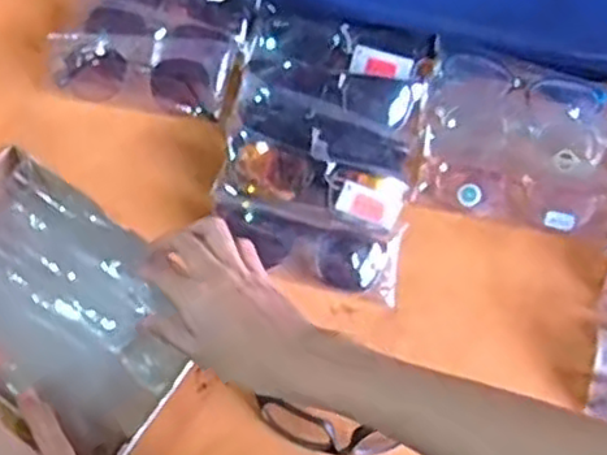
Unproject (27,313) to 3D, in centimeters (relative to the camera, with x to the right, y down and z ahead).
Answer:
(-19.4, 6.1, 54.6)

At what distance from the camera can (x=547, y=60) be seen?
2.293 ft

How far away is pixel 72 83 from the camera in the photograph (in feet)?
2.123

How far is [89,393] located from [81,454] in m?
0.042

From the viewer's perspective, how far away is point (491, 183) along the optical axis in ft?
2.217

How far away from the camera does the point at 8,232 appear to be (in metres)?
0.552

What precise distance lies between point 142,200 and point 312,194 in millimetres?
137

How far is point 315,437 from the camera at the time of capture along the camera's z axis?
0.573 metres

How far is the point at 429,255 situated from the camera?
25.54 inches

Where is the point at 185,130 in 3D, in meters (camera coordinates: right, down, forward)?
(-0.100, -0.081, 0.664)

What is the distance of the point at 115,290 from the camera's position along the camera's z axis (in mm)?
547

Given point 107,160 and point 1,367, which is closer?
point 1,367

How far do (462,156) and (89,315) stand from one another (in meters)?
0.336

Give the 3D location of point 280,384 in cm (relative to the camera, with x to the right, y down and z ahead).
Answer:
(-1.5, 8.8, 45.9)

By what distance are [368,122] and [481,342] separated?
0.192 m

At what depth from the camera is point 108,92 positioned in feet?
2.134

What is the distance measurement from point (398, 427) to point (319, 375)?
0.049 m

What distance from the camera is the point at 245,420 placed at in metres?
0.576

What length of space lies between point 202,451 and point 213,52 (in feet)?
1.023

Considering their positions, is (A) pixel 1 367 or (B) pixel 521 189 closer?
(A) pixel 1 367

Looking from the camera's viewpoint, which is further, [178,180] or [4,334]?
[178,180]
